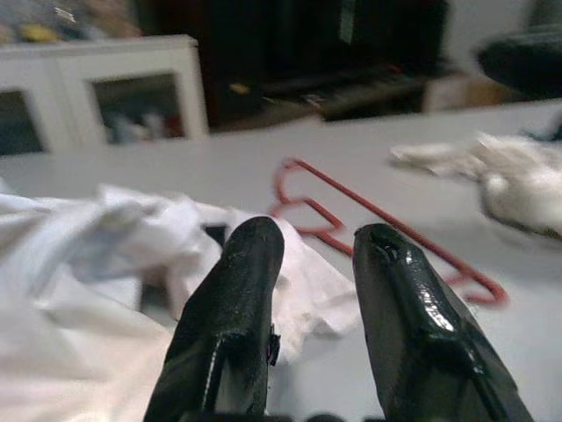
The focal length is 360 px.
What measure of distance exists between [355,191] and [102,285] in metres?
0.307

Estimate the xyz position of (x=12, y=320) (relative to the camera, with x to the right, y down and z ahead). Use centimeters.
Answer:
(-13.4, 5.4, 17.5)

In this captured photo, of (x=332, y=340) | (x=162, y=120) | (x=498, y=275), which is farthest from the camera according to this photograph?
(x=162, y=120)

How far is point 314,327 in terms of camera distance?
0.741 feet

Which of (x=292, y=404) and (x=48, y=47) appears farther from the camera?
(x=48, y=47)

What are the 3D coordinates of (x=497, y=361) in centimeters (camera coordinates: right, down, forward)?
(3.7, 2.6, 6.1)

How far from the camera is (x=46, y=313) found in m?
0.188

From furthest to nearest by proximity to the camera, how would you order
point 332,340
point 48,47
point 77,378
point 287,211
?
point 48,47 → point 287,211 → point 332,340 → point 77,378

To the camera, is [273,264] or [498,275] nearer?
[273,264]

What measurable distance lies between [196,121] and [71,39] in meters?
0.374

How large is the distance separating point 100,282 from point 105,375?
52 millimetres

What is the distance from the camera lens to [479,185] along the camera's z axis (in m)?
0.428

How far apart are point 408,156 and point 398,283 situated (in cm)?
47.2

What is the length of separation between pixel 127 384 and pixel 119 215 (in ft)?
0.286

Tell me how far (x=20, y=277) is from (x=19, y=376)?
47 mm

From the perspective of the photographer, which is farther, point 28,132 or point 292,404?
point 28,132

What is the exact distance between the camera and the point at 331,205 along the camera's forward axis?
1.336ft

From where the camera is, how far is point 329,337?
220mm

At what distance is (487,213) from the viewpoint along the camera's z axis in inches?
14.38

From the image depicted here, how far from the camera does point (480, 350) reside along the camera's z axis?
60mm

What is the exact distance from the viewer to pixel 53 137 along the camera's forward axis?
0.917 m

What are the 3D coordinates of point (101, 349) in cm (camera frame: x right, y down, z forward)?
(-10.1, 7.6, 19.6)

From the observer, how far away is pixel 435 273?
0.240ft
